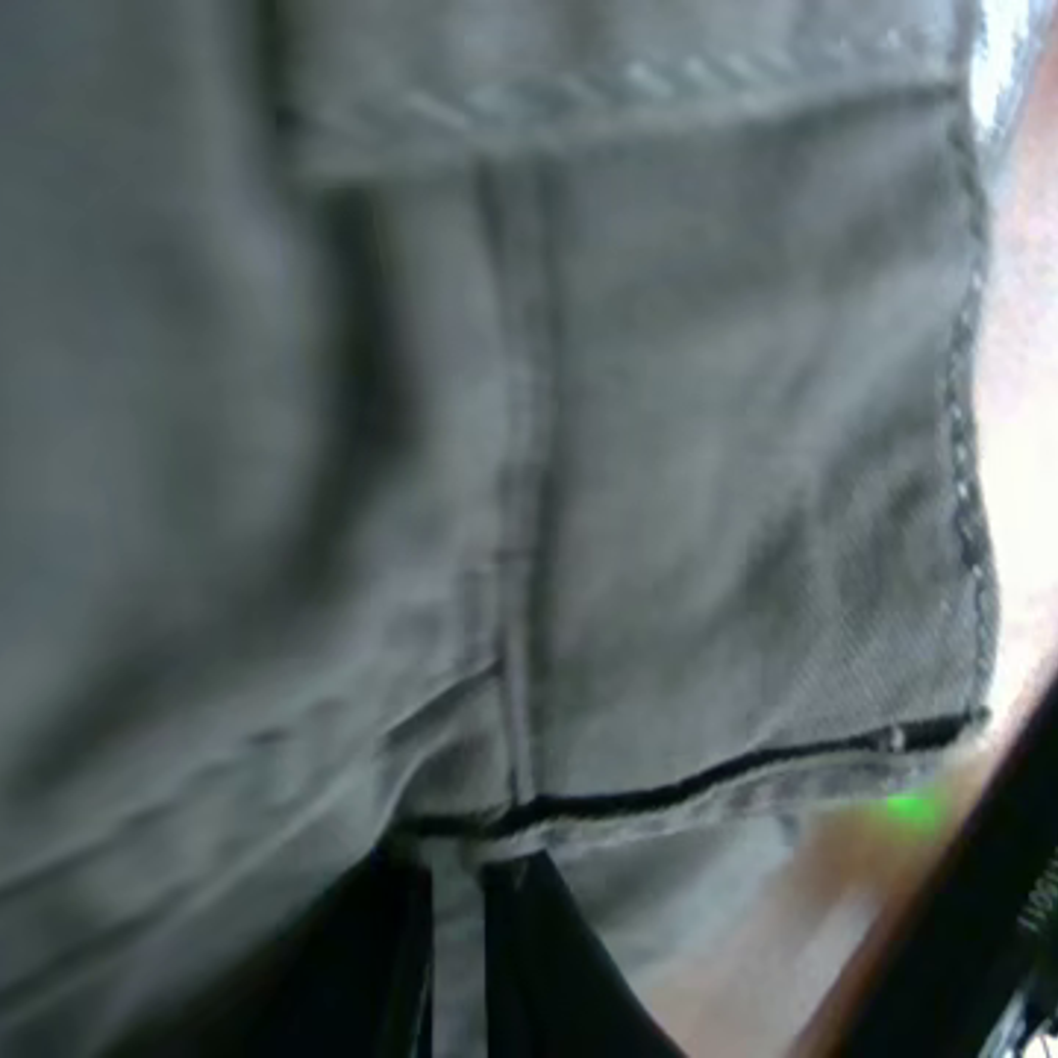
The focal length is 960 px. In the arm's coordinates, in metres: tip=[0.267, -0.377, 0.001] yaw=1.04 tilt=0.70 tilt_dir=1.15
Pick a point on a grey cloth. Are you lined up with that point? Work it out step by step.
Grey cloth: pixel (251, 421)
Going straight down, the gripper lands at: (421, 837)
Gap right in the image ≈ -0.013 m
Gap up in the image ≈ 0.046 m
Image right, in the arm's axes = (cos(yaw), sin(yaw)) = (cos(1.04), sin(1.04)) = (0.506, 0.862)
Image up, in the arm's axes = (-sin(yaw), cos(yaw)) = (-0.862, 0.506)
Move = gap right × image right + gap up × image up = -0.013 × (0.506, 0.862) + 0.046 × (-0.862, 0.506) = (-0.046, 0.012) m
Goal = tip + move = (0.267, -0.377) + (-0.046, 0.012) = (0.221, -0.365) m
Length of the move = √((-0.046)² + 0.012²) = 0.048 m
Lined up (within 0.02 m)? 0.048 ≥ 0.02, so no
